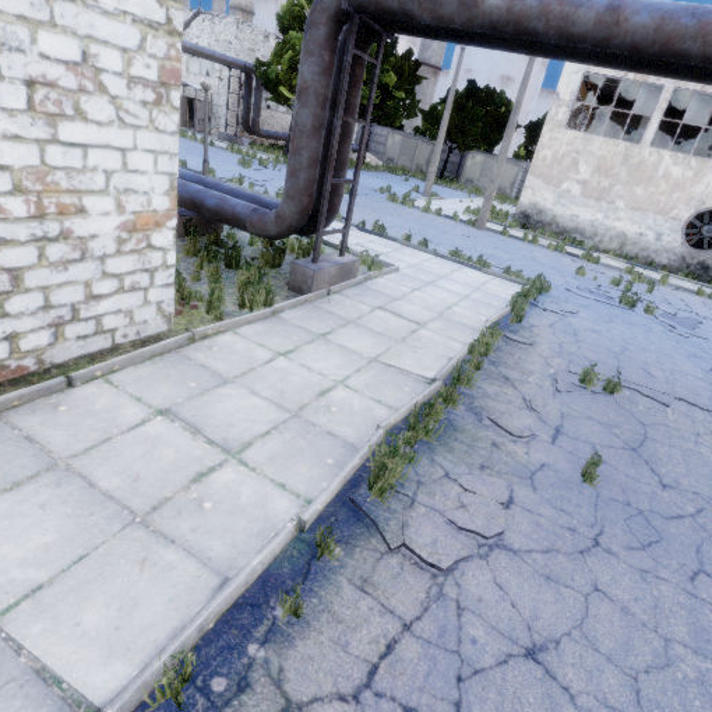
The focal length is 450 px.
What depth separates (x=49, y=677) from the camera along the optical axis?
280cm

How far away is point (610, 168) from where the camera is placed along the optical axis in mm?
21170

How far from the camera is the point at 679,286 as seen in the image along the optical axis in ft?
59.9

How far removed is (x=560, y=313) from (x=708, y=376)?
3.42 m

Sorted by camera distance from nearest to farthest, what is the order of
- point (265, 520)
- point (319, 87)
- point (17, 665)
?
point (17, 665) → point (265, 520) → point (319, 87)

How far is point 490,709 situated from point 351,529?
1625 mm

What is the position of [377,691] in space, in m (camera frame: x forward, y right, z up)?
(2.98, 0.15, -2.16)

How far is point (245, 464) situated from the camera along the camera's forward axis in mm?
4553

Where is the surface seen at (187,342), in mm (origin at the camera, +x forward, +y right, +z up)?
(6360, -2296, 199)

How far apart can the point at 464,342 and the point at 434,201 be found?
21703mm

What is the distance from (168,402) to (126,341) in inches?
58.0

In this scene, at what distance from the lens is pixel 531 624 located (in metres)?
3.55

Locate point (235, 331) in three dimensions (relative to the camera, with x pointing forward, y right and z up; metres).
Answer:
(6.98, -1.82, 0.39)

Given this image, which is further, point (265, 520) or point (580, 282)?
point (580, 282)

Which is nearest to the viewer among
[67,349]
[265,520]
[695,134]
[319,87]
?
[265,520]

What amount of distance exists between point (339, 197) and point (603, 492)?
23.6 ft

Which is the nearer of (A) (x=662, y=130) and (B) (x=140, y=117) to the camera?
(B) (x=140, y=117)

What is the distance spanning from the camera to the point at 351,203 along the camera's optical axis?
908 centimetres

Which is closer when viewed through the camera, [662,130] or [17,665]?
[17,665]

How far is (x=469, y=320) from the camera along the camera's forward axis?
9.49 meters

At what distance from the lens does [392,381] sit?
21.4 ft

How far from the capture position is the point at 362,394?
6074 millimetres

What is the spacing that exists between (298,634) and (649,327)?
12543mm
